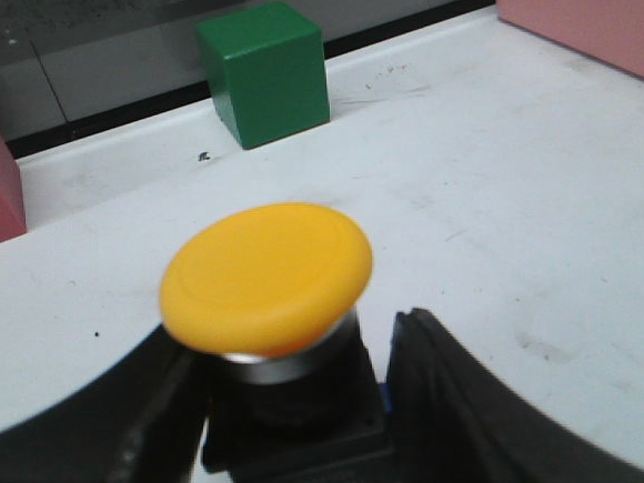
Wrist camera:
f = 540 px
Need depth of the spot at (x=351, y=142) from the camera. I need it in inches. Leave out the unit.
10.3
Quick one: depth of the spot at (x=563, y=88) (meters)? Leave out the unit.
0.278
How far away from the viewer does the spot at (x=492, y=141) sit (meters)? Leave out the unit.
0.252
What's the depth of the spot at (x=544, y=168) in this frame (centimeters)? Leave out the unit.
23.3
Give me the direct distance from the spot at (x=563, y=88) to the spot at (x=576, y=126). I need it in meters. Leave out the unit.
0.035
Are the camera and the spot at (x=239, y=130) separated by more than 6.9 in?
Yes.
